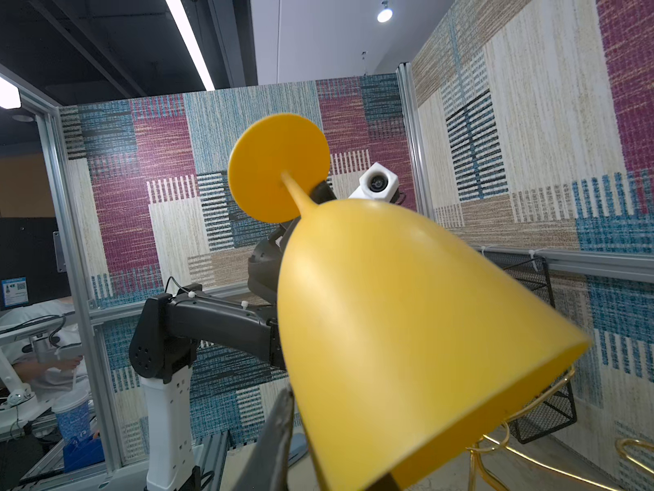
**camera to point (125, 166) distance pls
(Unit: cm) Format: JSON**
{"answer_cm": 73.7}

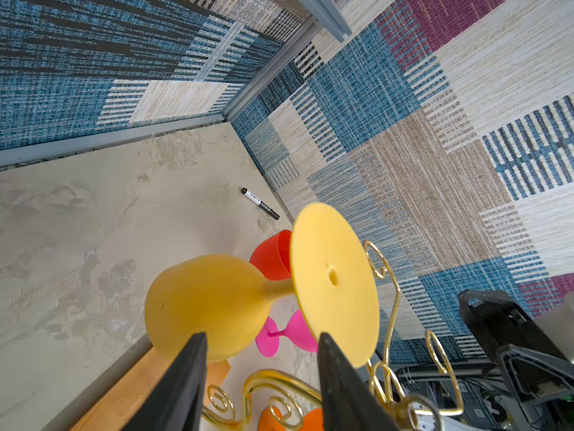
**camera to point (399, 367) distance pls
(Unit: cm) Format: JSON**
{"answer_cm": 92.0}

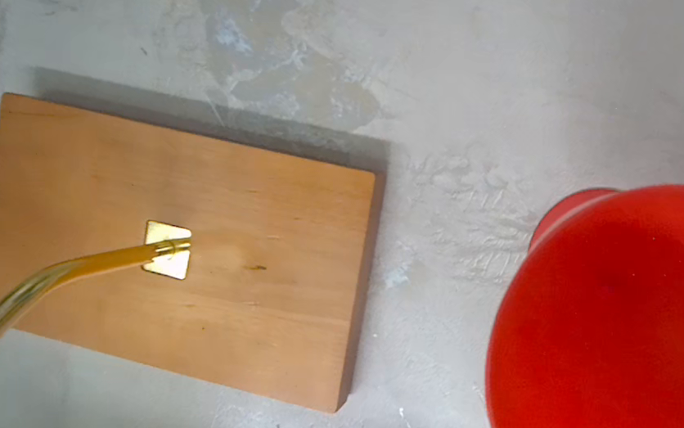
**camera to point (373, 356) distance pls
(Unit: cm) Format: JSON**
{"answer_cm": 31.0}

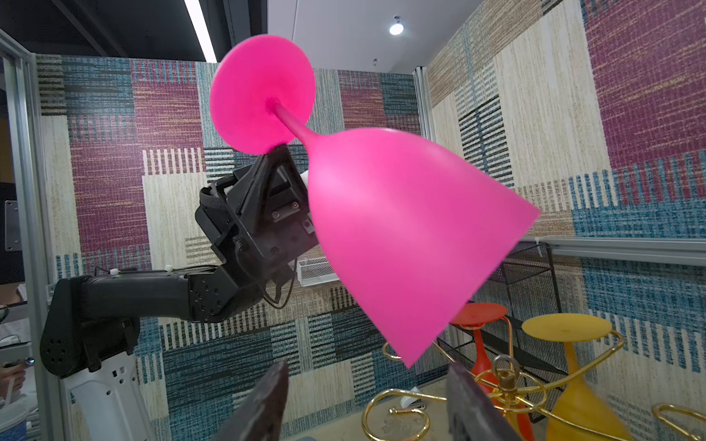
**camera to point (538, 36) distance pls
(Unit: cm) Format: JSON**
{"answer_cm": 54.5}

